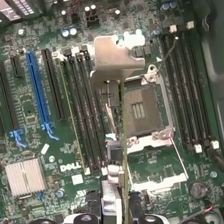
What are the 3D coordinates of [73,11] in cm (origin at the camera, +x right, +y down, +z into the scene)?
(-4.7, -12.1, 30.3)

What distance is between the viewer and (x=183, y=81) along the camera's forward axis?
0.310 m

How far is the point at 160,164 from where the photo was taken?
0.312 metres

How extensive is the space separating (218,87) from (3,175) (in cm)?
28.7

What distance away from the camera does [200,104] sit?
1.016 feet

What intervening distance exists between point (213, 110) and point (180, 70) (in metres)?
0.063

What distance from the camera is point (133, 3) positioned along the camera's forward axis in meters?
0.311

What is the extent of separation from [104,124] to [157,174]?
92 millimetres

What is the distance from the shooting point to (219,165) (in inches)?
10.89

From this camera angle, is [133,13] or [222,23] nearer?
[222,23]

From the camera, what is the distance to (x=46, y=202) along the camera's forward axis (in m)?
0.309

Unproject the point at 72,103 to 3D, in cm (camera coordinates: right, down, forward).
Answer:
(-4.9, -1.1, 30.6)

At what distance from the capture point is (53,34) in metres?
0.310

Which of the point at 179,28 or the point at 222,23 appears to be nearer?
the point at 222,23

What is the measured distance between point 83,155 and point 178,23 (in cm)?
19.9

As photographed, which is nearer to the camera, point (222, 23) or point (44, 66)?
point (222, 23)

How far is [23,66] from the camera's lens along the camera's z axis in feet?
1.014

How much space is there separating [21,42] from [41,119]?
102 millimetres

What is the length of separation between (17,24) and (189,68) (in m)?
0.221

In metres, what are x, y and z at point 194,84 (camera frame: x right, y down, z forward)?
(0.100, -0.033, 0.310)

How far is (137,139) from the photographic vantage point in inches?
12.07
